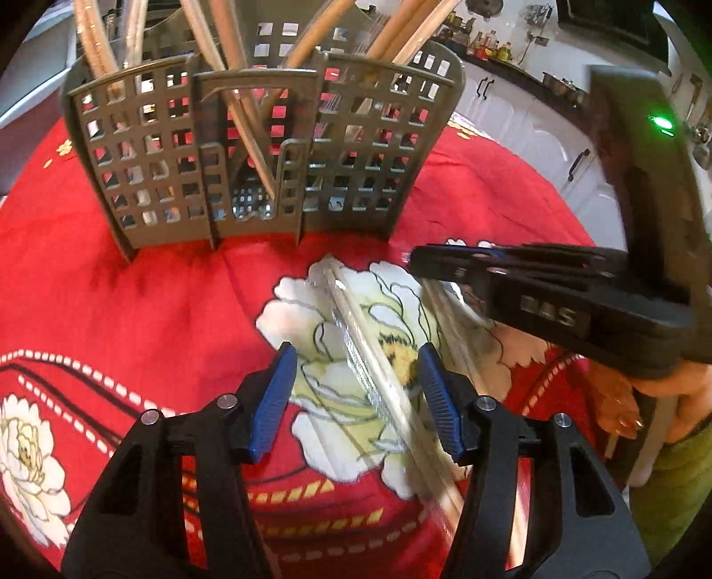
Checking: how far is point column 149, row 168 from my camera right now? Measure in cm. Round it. 9
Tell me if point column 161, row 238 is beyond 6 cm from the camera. yes
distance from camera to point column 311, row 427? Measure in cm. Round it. 10
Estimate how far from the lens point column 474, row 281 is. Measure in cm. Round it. 12
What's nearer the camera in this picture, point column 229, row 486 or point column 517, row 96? point column 229, row 486
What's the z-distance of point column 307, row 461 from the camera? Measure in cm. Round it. 9
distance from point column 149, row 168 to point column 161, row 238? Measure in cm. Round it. 5
